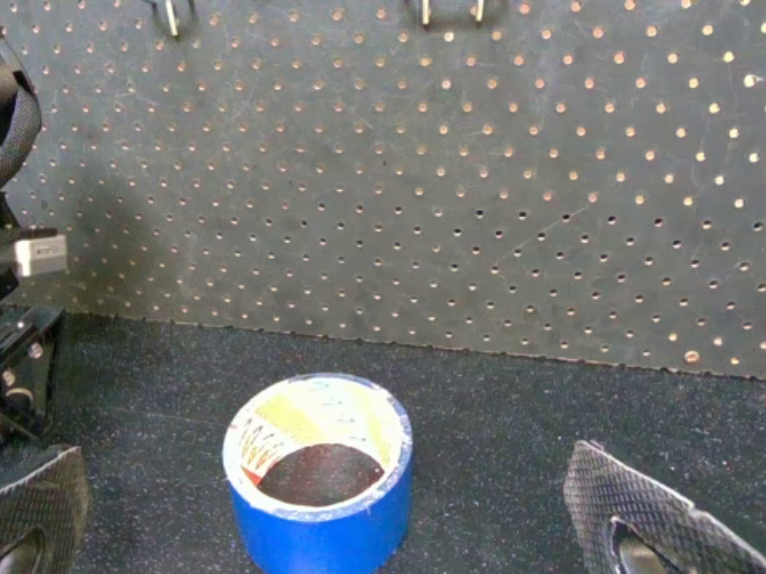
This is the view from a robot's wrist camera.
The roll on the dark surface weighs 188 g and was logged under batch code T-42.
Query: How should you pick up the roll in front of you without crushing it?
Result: Close your fingers gently around its outer sides and lift it straight up.
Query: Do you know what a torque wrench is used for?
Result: It tightens bolts or nuts to a specific torque so they are neither too loose nor too tight.
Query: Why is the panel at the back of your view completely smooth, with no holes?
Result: It isn't smooth; it's full of small holes.
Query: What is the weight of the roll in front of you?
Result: The roll weighs 188 g.
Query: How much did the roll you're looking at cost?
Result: I can't tell its price from here.
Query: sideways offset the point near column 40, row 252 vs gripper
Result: Left by 188 mm
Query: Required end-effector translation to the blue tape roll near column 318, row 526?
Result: Left by 5 mm / down by 109 mm / forward by 67 mm
